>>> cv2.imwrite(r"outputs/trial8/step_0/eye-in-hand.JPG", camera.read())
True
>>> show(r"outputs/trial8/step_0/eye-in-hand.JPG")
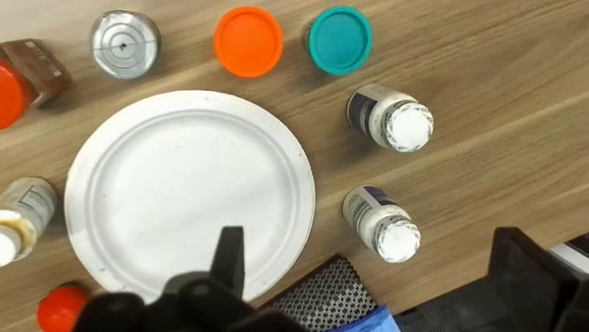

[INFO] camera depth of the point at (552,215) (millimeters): 520
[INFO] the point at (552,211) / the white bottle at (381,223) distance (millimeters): 245
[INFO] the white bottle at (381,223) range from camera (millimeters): 393
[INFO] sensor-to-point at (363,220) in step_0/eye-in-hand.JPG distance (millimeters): 411
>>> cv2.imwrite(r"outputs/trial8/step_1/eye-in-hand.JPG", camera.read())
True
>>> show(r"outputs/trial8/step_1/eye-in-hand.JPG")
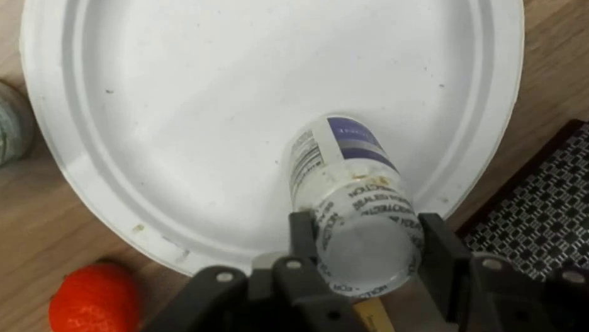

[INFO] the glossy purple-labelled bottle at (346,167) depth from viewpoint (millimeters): 169
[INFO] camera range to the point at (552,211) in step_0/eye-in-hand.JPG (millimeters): 518
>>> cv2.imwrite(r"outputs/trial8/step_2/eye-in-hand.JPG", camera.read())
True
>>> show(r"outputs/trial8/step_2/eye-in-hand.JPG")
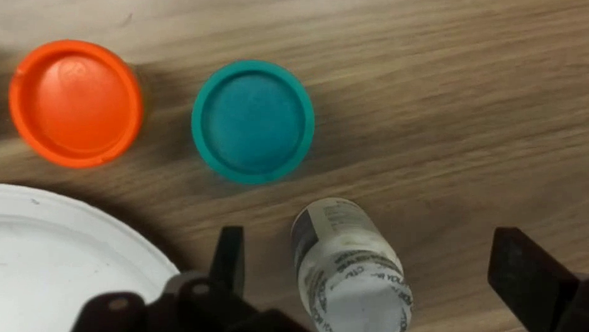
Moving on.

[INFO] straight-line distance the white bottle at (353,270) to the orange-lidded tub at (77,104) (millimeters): 128
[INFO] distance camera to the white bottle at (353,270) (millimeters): 175
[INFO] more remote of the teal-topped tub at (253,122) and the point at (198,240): point at (198,240)
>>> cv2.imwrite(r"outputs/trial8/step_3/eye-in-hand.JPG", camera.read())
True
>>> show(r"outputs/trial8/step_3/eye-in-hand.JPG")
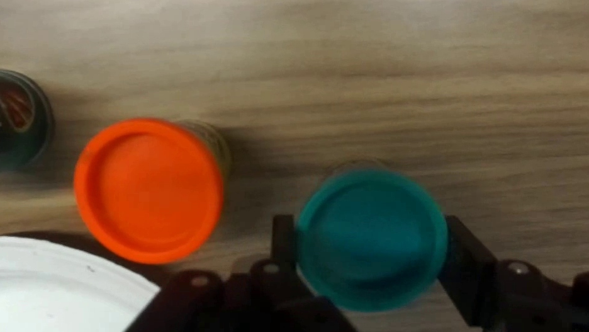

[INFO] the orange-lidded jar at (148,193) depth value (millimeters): 158
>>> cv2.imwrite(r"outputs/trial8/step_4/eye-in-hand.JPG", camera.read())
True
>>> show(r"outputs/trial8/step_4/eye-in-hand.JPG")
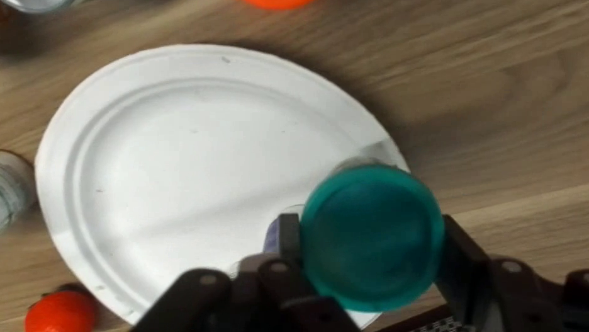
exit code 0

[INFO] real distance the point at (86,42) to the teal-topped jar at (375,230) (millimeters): 180
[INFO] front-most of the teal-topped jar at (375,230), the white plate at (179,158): teal-topped jar
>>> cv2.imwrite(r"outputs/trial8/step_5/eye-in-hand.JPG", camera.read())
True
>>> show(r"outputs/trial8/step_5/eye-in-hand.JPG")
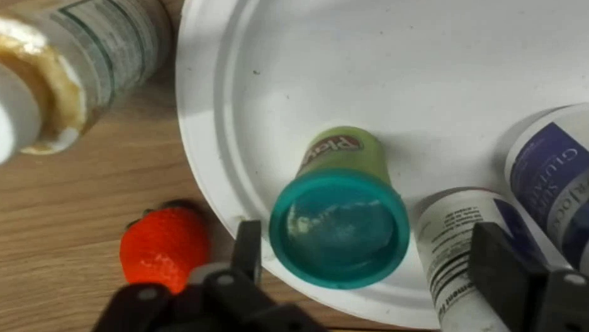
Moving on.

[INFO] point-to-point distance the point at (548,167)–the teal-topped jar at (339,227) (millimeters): 76
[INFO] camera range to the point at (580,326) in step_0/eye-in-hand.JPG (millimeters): 94
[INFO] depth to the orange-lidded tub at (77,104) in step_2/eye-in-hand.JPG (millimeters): 185
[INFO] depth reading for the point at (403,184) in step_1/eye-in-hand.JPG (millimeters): 171
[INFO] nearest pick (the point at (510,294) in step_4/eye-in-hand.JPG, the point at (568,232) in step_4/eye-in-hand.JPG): point at (510,294) in step_4/eye-in-hand.JPG
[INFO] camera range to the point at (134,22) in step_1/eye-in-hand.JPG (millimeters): 208
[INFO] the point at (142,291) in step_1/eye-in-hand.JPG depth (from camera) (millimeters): 255
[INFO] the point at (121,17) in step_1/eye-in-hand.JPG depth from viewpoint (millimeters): 205
